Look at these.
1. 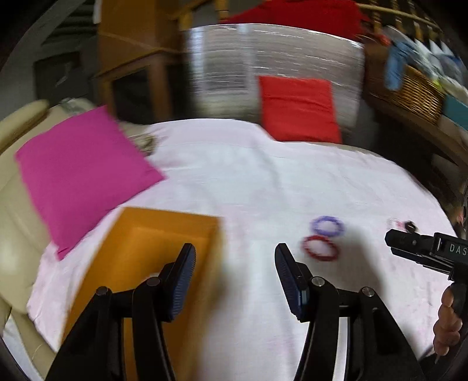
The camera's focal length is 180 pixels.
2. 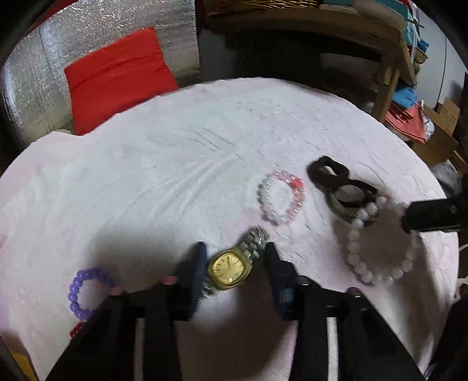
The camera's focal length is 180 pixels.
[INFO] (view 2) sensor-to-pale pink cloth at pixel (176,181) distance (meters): 0.170
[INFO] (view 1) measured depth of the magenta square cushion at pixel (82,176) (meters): 0.324
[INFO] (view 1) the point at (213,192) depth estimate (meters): 0.418
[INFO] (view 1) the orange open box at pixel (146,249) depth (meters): 0.292
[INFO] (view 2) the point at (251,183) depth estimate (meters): 0.162
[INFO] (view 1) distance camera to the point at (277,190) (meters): 0.408
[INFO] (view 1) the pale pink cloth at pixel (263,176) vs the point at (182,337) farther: pale pink cloth at pixel (263,176)
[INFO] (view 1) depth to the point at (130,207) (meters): 0.293
